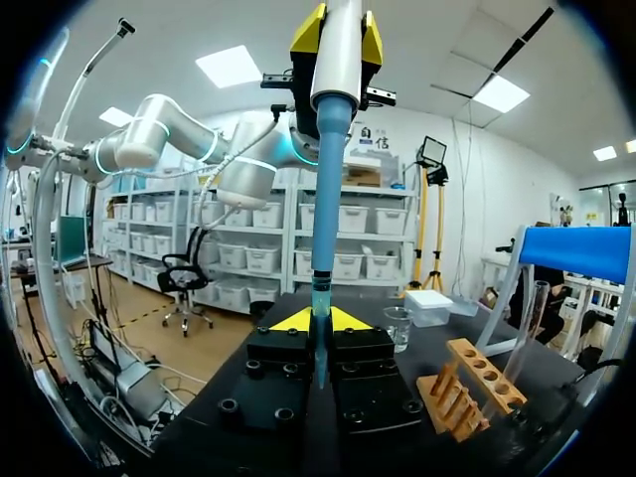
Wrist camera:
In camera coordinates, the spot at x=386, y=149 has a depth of 2.303 meters.
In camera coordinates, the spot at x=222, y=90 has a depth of 2.017 meters.
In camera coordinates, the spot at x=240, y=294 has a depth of 1.892 meters.
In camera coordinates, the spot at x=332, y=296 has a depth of 0.723 meters.
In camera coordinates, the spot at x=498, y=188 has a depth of 2.174 meters.
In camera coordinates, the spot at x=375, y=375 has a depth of 0.066 meters.
